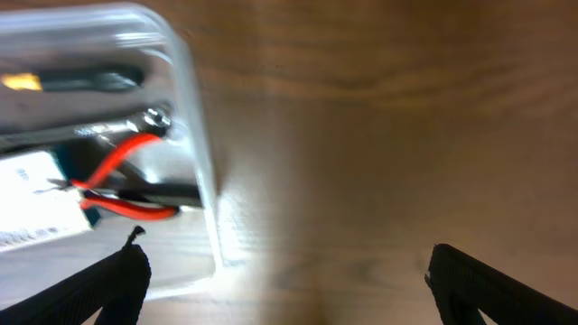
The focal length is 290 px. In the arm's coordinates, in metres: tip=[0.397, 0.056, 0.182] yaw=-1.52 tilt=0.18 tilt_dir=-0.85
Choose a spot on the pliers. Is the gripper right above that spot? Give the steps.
Pliers: at (88, 198)
Going straight down, the gripper lands at: (258, 134)
Error right in the picture ≈ -0.141 m
Error up in the picture ≈ -0.041 m
Picture right, in the arm's axes = (cos(yaw), sin(yaw)) = (cos(-1.52), sin(-1.52)) = (0.051, -0.999)
Picture up, in the arm's axes = (-sin(yaw), cos(yaw)) = (0.999, 0.051)
Move = error right × picture right + error up × picture up = -0.141 × (0.051, -0.999) + (-0.041) × (0.999, 0.051) = (-0.048, 0.139) m
Target = tip + move = (0.397, 0.056) + (-0.048, 0.139) = (0.349, 0.195) m
Distance to move = √((-0.048)² + 0.139²) = 0.147 m
Lined up (within 0.02 m)? 0.147 ≥ 0.02, so no
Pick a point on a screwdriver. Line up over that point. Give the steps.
Screwdriver: at (117, 78)
Going straight down, the gripper lands at: (258, 134)
Error right in the picture ≈ -0.109 m
Error up in the picture ≈ 0.054 m
Picture right, in the arm's axes = (cos(yaw), sin(yaw)) = (cos(-1.52), sin(-1.52)) = (0.051, -0.999)
Picture up, in the arm's axes = (-sin(yaw), cos(yaw)) = (0.999, 0.051)
Move = error right × picture right + error up × picture up = -0.109 × (0.051, -0.999) + 0.054 × (0.999, 0.051) = (0.048, 0.112) m
Target = tip + move = (0.397, 0.056) + (0.048, 0.112) = (0.445, 0.168) m
Distance to move = √(0.048² + 0.112²) = 0.122 m
Lined up before the move (within 0.02 m)? 0.122 ≥ 0.02, so no
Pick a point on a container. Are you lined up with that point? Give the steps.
Container: at (73, 36)
Going straight down, the gripper lands at: (258, 134)
Error right in the picture ≈ -0.145 m
Error up in the picture ≈ 0.084 m
Picture right, in the arm's axes = (cos(yaw), sin(yaw)) = (cos(-1.52), sin(-1.52)) = (0.051, -0.999)
Picture up, in the arm's axes = (-sin(yaw), cos(yaw)) = (0.999, 0.051)
Move = error right × picture right + error up × picture up = -0.145 × (0.051, -0.999) + 0.084 × (0.999, 0.051) = (0.077, 0.149) m
Target = tip + move = (0.397, 0.056) + (0.077, 0.149) = (0.474, 0.205) m
Distance to move = √(0.077² + 0.149²) = 0.168 m
Lined up (within 0.02 m)? 0.168 ≥ 0.02, so no
